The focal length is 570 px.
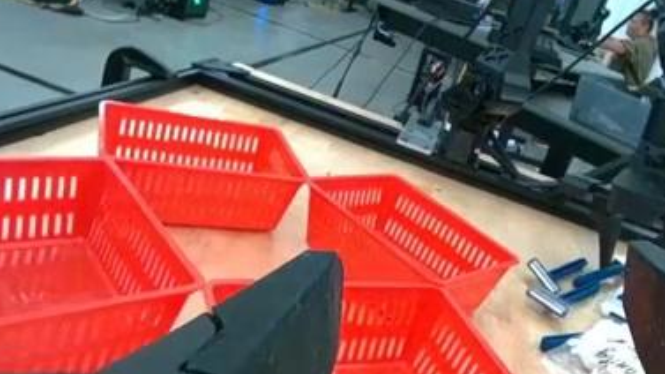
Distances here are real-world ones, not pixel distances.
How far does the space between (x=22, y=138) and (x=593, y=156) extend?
92.7cm

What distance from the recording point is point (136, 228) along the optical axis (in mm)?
380

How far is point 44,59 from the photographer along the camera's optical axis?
280.6cm

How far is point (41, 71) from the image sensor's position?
8.662ft

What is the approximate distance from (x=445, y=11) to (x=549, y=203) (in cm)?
74.0

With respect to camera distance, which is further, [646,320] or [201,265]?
[201,265]

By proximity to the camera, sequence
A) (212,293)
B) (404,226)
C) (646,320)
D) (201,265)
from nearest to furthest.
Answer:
1. (646,320)
2. (212,293)
3. (201,265)
4. (404,226)

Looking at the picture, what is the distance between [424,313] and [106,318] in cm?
18.4

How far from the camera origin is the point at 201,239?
46.7 centimetres

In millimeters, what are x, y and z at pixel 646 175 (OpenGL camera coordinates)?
(315, 11, -531)

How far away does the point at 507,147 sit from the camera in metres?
0.883

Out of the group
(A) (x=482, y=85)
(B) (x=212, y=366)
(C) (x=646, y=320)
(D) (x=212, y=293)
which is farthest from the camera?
(A) (x=482, y=85)

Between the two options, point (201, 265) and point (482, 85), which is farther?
point (482, 85)

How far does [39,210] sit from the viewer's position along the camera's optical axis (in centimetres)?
40.3

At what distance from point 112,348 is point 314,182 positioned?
229mm

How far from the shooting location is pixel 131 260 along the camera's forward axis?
38.2cm

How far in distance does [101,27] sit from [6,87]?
3.657 feet

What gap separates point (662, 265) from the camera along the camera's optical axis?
0.085 m

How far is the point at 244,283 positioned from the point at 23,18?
343.3cm

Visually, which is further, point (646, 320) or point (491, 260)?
point (491, 260)

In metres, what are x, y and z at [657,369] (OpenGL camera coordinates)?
(0.052, -0.029, -0.085)

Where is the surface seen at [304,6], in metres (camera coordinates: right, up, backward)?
(-0.211, 1.454, -4.629)

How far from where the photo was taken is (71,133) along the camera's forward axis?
575 millimetres
